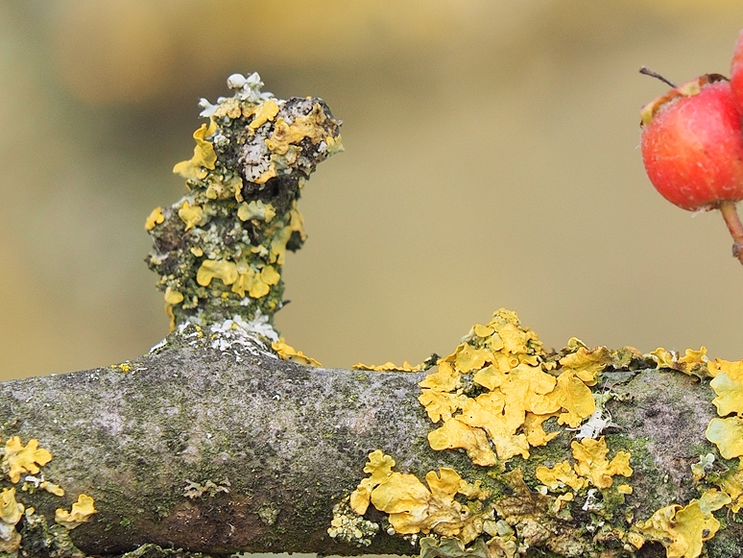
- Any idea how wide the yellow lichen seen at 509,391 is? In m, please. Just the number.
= 0.011
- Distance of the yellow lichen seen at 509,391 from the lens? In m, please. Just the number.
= 0.117
